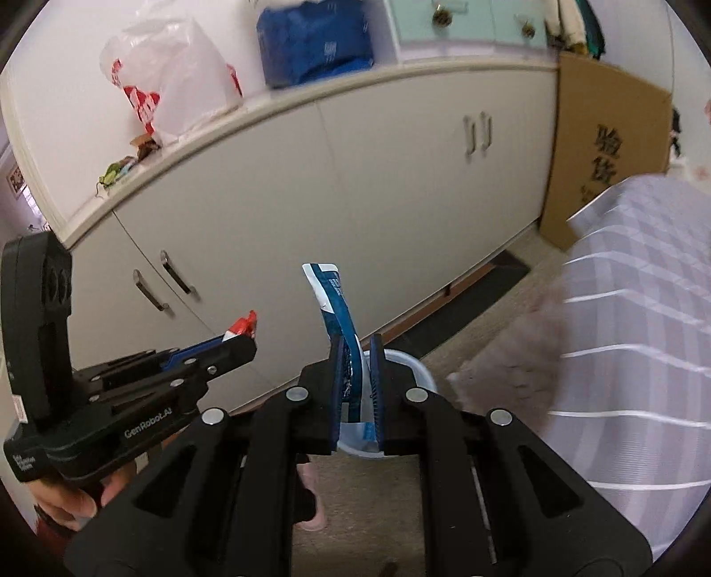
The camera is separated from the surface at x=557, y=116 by 68.5 centimeters.
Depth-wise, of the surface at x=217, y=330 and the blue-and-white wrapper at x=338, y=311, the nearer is the blue-and-white wrapper at x=338, y=311.
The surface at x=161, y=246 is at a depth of 37.8 centimeters.
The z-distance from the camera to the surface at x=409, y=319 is 91.8 centimeters.
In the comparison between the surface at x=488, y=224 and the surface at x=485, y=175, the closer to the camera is the surface at x=485, y=175.
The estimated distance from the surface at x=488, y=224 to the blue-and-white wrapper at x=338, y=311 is 85.8 centimeters.
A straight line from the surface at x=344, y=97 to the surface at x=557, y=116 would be 87.0 centimeters long.
